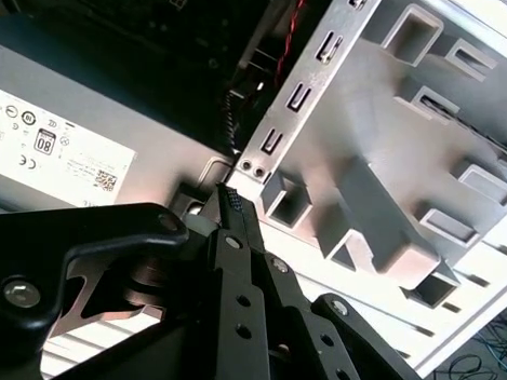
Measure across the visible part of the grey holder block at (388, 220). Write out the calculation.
Physical span ~ 3.0 cm
Endpoints: (365, 239), (401, 210)
Span in the image = sqrt((401 - 365)**2 + (239 - 210)**2) = 46 px
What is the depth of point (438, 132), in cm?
34.9
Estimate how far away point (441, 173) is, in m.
0.367
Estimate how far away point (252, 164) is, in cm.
19.8
